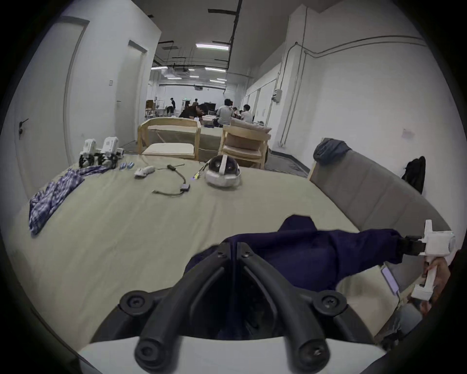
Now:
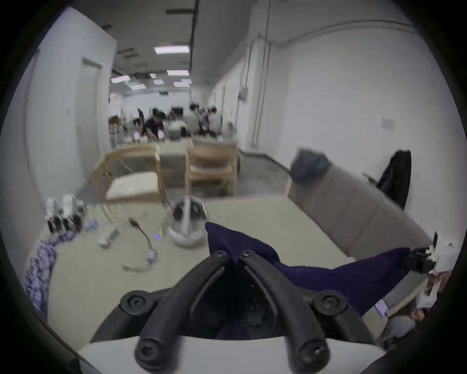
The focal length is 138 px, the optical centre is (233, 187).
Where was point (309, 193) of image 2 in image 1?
[328, 175]
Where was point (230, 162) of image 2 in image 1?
[260, 148]
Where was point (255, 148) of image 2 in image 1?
[283, 148]
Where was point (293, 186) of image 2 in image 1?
[316, 170]
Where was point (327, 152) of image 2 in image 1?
hidden
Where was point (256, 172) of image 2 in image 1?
[280, 169]
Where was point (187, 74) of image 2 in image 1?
[224, 72]
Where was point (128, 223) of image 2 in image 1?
[164, 168]
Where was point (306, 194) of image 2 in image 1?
[326, 176]
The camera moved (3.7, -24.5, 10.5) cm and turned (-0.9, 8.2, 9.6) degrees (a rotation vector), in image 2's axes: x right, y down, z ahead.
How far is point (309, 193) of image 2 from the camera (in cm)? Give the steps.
Match in image 1: (328, 175)
Lens distortion: too large to triangulate
Depth by eye ≈ 82.8 cm
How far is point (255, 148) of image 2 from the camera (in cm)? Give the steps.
Match in image 1: (283, 148)
Lens distortion: small
With the camera's turn undone = (283, 148) rotated by (0.9, -8.2, -9.6) degrees = (255, 141)
Parallax in y = 141 - 148 = -7 px, too small to triangulate
Depth by eye ≈ 362.7 cm
